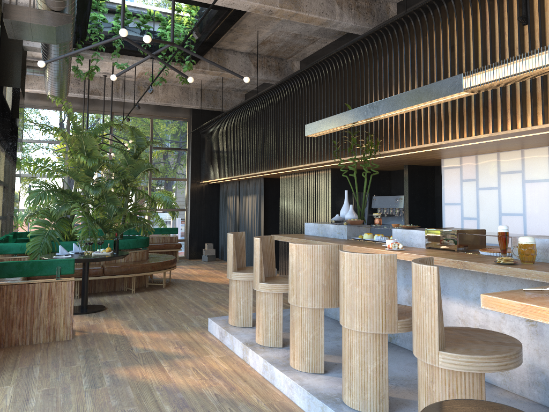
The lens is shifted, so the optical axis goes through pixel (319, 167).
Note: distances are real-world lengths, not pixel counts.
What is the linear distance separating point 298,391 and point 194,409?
0.73 metres

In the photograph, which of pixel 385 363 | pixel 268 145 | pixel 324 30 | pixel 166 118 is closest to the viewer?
pixel 385 363

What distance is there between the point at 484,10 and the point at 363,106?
146cm

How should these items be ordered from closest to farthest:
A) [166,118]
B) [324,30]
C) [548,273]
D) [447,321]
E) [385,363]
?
[548,273]
[385,363]
[447,321]
[324,30]
[166,118]

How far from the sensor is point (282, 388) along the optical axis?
3603 millimetres

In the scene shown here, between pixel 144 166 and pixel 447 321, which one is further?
pixel 144 166

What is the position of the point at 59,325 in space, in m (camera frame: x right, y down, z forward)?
(-2.74, 1.65, 5.00)

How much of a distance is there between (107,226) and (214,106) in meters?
4.98

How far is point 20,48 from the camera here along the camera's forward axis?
7.58 metres

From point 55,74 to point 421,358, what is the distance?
24.4ft

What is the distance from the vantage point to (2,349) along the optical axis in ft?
15.4

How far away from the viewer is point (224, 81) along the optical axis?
1167 cm

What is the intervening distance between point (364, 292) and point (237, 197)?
29.3ft

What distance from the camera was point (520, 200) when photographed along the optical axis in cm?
516

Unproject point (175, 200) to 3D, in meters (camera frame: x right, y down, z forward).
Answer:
(-3.87, 0.88, 12.72)

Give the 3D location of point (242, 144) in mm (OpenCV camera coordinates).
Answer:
(-1639, -506, 10089)

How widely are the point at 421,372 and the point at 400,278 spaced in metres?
1.92

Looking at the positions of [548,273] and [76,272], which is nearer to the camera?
[548,273]

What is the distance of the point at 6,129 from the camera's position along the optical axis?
24.4ft

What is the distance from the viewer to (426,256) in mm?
3467

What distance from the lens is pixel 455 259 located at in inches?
126

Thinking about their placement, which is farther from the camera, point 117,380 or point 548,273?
point 117,380

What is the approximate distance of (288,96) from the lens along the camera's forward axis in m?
8.10
